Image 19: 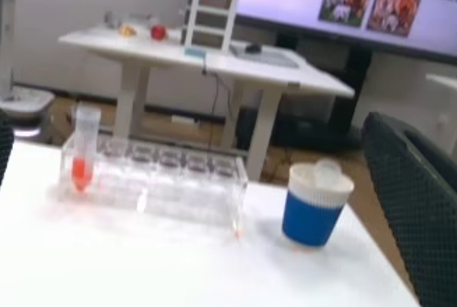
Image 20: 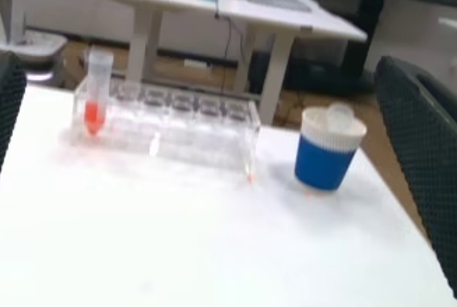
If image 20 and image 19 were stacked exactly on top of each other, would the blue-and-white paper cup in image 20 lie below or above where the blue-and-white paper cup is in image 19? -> above
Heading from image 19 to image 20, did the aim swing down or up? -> down
